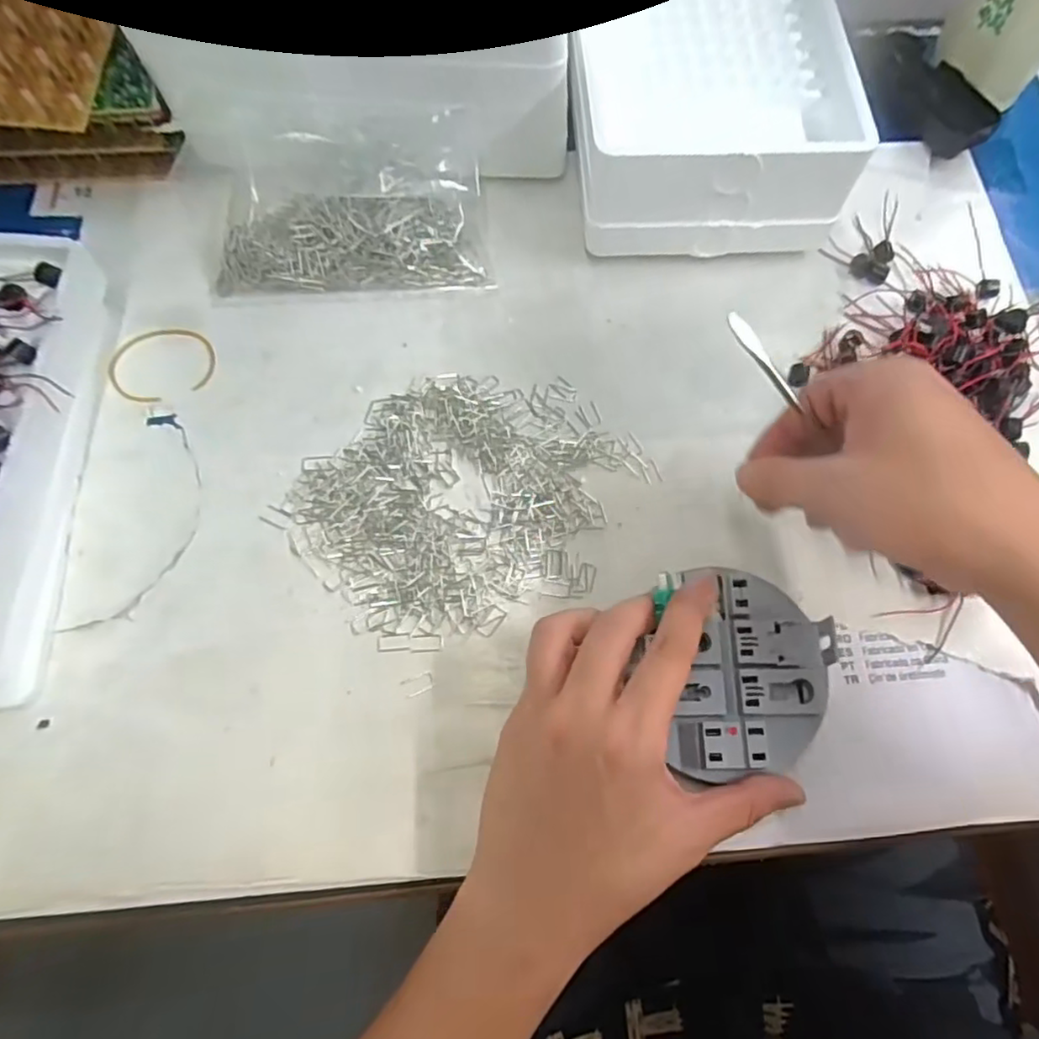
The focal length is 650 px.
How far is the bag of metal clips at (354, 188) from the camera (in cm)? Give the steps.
Endpoints: (229, 200), (480, 198)
Actual size ~ 15.3 cm
Size in the image = sqrt((480 - 229)**2 + (200 - 198)**2) = 251 px
Depth = focal length * actual size / size in the image = 650 * 15.3 / 251 = 39.6 cm
